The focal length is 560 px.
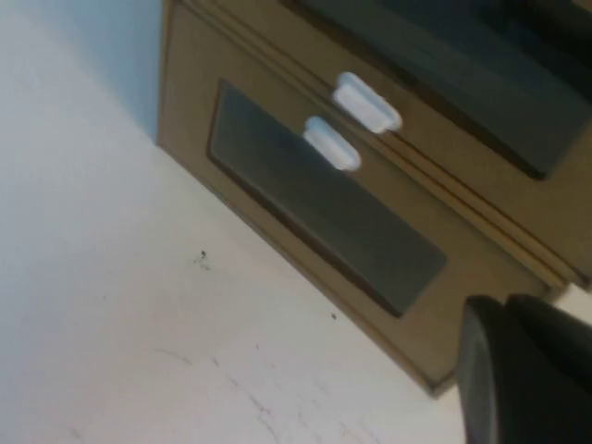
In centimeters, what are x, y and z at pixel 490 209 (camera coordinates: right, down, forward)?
(10.3, -1.0, 28.6)

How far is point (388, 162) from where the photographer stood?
12.43 inches

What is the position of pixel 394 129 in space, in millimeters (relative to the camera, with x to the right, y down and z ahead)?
(57, -54, 302)

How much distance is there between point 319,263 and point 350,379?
0.083 m

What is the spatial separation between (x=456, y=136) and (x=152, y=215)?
0.781ft

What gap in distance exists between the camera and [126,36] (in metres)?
0.547

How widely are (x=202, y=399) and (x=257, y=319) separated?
0.226 ft

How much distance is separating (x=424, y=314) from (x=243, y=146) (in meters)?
0.167

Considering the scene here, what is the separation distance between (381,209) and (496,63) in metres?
0.106

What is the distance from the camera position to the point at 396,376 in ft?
1.286

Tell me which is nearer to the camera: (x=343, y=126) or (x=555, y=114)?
(x=555, y=114)

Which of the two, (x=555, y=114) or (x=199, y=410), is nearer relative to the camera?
(x=555, y=114)

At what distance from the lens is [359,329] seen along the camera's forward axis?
0.408 meters

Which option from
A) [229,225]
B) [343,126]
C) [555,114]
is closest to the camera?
[555,114]

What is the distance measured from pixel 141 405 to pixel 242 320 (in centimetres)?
8.7

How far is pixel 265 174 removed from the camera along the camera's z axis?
1.297ft

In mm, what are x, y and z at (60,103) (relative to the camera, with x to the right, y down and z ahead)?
(-191, -105, 472)

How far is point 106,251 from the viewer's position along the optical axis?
1.296 feet

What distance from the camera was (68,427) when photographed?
0.317m

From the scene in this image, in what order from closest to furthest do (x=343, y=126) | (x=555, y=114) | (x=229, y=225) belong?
(x=555, y=114)
(x=343, y=126)
(x=229, y=225)

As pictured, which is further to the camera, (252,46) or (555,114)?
(252,46)

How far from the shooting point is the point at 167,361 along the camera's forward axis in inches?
14.05

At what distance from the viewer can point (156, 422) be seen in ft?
1.088
